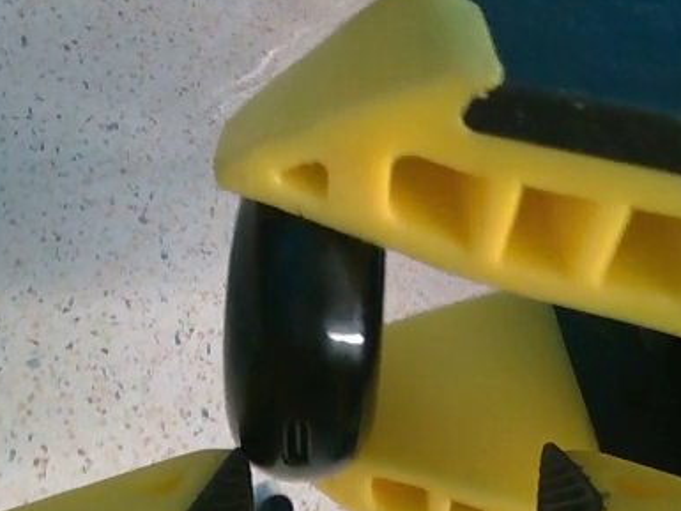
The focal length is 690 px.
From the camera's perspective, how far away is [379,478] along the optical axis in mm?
116

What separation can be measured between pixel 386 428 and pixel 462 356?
0.022 meters

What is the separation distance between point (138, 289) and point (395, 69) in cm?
22.6

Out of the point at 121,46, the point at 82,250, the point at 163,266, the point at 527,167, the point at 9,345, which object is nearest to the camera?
the point at 527,167

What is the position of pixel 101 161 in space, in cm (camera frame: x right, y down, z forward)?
(-9.8, -3.9, 28.9)

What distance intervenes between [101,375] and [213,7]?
24.6 cm

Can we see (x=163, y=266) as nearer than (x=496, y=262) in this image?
No

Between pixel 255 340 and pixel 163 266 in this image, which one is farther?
pixel 163 266

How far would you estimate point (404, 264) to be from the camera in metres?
0.468

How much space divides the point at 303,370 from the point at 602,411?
63 millimetres

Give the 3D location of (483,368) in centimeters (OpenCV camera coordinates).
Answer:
(2.7, 2.1, 12.7)

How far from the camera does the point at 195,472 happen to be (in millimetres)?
84

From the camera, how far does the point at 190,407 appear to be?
27.5 centimetres

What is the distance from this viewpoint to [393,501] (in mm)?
116

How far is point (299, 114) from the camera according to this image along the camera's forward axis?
0.078 m

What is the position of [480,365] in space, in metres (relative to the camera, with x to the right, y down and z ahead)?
(0.026, 0.020, 0.127)

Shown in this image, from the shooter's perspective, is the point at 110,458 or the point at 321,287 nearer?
the point at 321,287

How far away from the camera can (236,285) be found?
0.088 m

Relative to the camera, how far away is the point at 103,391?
247 mm

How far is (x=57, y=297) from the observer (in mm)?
248

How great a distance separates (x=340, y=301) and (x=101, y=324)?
195 mm

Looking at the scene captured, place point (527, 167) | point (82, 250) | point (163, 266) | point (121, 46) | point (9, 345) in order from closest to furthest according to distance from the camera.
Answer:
point (527, 167), point (9, 345), point (82, 250), point (163, 266), point (121, 46)
